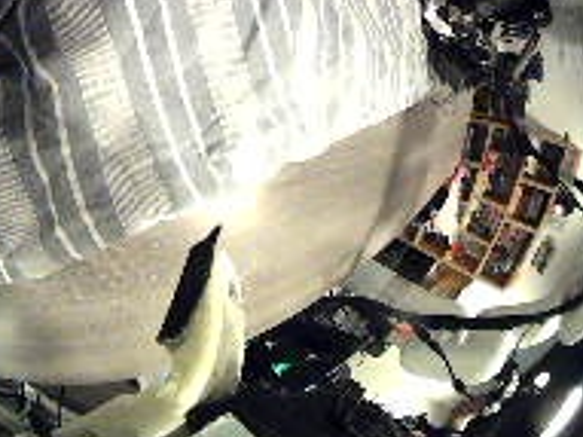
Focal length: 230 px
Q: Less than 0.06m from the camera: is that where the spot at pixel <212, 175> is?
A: Nope
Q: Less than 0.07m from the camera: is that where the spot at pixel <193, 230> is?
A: Nope
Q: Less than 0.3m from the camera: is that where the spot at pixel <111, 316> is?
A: Yep
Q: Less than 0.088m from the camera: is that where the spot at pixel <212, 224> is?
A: Nope
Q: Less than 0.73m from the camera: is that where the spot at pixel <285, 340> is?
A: Yep
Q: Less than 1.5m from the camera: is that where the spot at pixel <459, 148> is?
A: Yep
